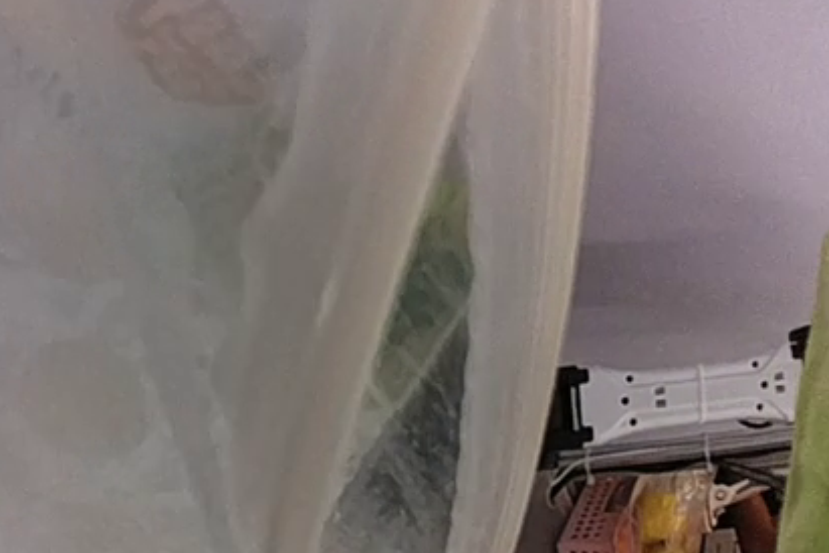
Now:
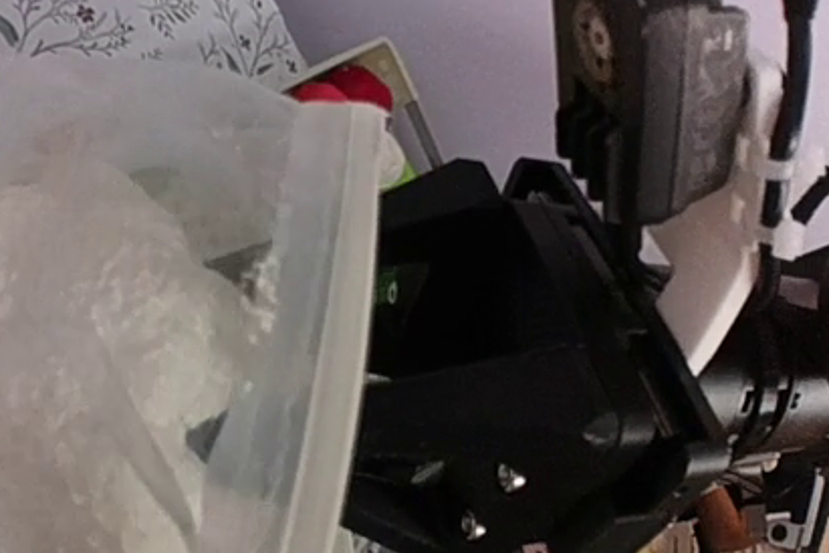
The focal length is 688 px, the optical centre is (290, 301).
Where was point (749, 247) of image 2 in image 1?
moved
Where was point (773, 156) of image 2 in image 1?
moved
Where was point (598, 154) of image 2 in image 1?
moved
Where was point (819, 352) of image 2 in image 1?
moved
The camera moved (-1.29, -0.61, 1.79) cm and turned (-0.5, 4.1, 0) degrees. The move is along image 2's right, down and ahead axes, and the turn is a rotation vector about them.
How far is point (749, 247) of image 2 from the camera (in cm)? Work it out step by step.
In image 1: it moved, so can't triangulate
Depth by eye ≈ 12.6 cm
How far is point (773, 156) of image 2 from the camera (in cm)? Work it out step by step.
In image 1: it moved, so can't triangulate
Depth by eye ≈ 10.5 cm
